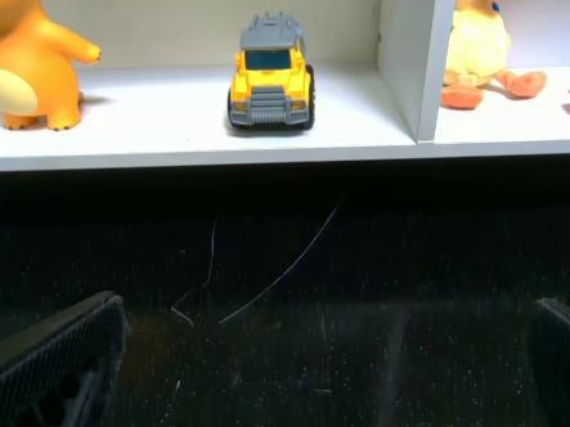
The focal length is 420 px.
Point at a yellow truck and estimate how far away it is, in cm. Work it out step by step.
Pixel: (273, 81)
Edge pixels: (237, 70), (313, 72)
Size in the image = √((313 − 237)² + (72 − 70)²) = 76 px
Actual size ≈ 5.5 cm
Distance from the camera = focal length × actual size ÷ size in the image = 420 × 5.5 ÷ 76 = 30.4 cm
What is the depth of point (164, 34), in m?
0.442
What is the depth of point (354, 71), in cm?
42.7
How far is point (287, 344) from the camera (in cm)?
27.4
